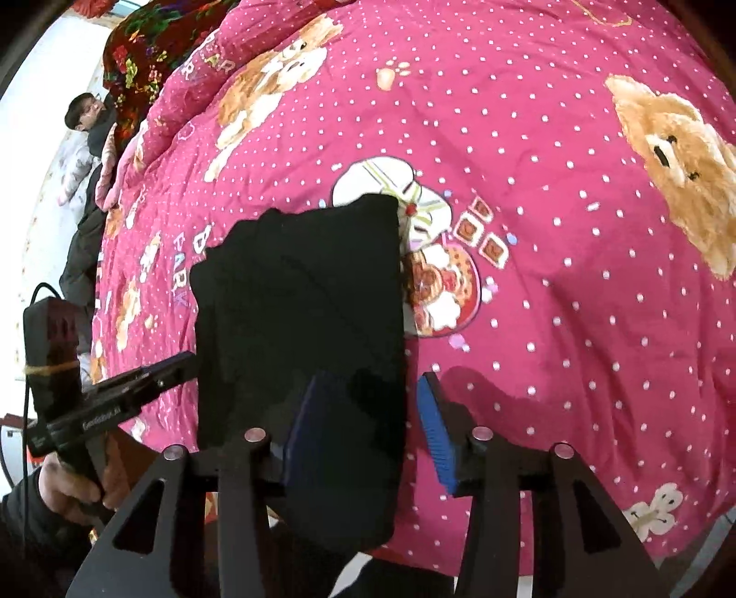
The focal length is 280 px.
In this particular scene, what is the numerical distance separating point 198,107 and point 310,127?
1.304 ft

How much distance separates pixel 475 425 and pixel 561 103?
7.33 inches

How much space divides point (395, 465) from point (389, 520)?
0.132 ft

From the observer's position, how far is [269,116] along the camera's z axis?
25.9cm

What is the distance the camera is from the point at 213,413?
0.22 meters

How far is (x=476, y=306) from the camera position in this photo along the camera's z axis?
0.436 ft

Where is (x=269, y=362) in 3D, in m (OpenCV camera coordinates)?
(-0.068, 0.038, 0.189)

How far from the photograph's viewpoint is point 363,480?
143mm

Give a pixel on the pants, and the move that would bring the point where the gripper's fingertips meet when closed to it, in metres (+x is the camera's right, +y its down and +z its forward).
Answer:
(299, 313), offset (-0.044, -0.033, 0.051)

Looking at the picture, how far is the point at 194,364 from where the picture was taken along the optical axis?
190 millimetres

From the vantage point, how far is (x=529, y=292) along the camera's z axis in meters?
0.12

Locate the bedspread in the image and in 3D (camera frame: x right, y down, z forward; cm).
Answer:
(575, 230), at (9.8, -3.6, 10.2)

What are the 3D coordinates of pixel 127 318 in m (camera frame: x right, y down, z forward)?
(-0.483, 0.020, 0.421)

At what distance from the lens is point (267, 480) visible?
0.06 m

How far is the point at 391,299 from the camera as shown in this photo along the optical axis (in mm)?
152

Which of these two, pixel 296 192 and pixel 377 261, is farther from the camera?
pixel 296 192

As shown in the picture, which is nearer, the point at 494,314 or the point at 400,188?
the point at 494,314

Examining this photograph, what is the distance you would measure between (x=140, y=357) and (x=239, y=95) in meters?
0.45

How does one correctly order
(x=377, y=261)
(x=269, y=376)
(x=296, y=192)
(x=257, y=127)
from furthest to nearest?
(x=257, y=127) → (x=296, y=192) → (x=269, y=376) → (x=377, y=261)
